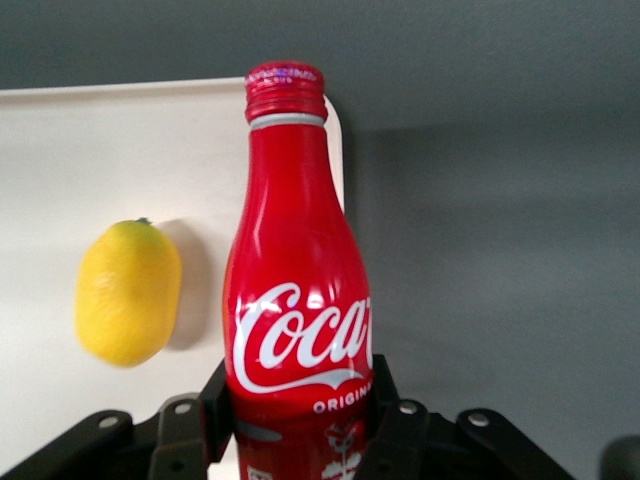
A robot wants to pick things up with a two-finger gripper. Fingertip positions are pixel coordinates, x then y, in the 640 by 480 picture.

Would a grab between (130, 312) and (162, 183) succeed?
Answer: No

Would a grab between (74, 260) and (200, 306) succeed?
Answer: Yes

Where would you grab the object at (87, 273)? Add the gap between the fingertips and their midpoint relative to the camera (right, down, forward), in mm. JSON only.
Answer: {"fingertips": [[136, 212], [146, 366]], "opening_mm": 90, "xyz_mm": [-104, 29, 219]}

